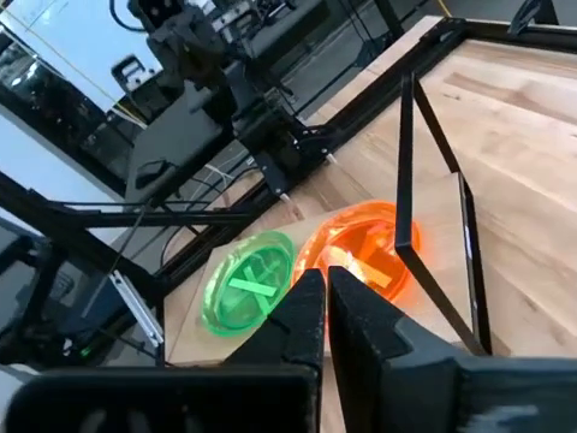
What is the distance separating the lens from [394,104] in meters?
0.679

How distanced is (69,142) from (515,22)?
327.2cm

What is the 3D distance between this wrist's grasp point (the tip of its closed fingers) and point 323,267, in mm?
344

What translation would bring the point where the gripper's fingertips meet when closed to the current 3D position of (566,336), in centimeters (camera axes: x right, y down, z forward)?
(21.4, 7.8, 20.3)

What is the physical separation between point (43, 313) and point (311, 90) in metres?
2.450

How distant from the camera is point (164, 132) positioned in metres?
1.247

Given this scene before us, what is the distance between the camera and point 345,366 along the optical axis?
8.2 cm

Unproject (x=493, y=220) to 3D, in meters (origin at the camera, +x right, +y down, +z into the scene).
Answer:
(0.221, 0.005, 0.419)

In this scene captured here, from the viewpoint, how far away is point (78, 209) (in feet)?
2.125

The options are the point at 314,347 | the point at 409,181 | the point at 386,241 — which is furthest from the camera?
the point at 386,241

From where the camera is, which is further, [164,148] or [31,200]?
[164,148]

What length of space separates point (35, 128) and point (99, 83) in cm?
65.2

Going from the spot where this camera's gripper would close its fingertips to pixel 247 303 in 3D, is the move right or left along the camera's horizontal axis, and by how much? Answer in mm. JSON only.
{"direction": "left", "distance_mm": 64}

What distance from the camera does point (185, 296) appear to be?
698 millimetres

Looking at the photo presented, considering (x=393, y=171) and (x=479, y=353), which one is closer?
(x=479, y=353)

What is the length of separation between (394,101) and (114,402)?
714mm

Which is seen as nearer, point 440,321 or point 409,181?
point 409,181

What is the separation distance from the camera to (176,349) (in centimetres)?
53.9

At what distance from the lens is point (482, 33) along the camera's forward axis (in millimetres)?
631

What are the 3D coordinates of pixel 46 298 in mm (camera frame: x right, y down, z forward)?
(-500, 170, 797)

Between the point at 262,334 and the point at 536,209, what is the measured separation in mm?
419

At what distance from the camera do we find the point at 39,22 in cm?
250.8

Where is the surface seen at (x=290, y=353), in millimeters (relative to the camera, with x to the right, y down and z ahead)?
(0, 21, 61)

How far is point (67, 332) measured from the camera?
2.529 feet

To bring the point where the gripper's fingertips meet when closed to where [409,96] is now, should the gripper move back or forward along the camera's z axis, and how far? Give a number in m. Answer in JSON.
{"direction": "forward", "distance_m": 0.223}

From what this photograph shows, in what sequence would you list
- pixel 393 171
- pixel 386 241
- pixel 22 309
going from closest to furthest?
pixel 386 241
pixel 393 171
pixel 22 309

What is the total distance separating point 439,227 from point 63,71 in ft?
9.998
